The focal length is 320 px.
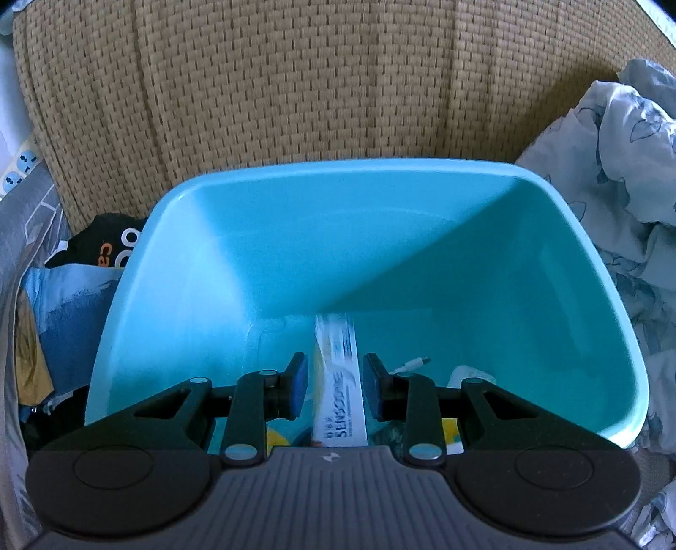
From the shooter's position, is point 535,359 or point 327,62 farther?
point 327,62

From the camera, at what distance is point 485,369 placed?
23.4cm

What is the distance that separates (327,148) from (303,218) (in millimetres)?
176

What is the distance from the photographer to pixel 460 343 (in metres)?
0.256

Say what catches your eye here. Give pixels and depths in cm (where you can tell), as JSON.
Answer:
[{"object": "teal plastic tub", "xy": [296, 237], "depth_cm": 21.0}, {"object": "white toothpaste tube", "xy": [340, 381]}, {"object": "crumpled blue-white quilt", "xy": [625, 169]}, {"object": "white cable plug", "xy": [412, 365]}, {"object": "woven straw mat", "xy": [296, 85], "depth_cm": 28.0}]

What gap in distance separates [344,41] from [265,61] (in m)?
0.083

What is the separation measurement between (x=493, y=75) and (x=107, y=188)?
0.499m

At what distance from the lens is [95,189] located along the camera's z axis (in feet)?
1.056

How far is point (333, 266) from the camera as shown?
23.3 cm

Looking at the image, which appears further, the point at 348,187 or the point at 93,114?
the point at 93,114

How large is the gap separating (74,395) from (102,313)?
3.38 inches

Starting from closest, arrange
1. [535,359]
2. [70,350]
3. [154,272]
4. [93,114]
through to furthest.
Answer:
[154,272]
[535,359]
[70,350]
[93,114]

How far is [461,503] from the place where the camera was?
43 mm

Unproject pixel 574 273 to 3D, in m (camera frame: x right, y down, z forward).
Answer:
(0.137, -0.005, 0.141)

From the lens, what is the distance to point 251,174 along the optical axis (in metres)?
0.176

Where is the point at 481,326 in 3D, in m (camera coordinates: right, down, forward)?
(0.125, 0.037, 0.245)

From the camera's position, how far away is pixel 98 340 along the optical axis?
23.1 cm

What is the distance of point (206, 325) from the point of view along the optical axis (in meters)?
0.198
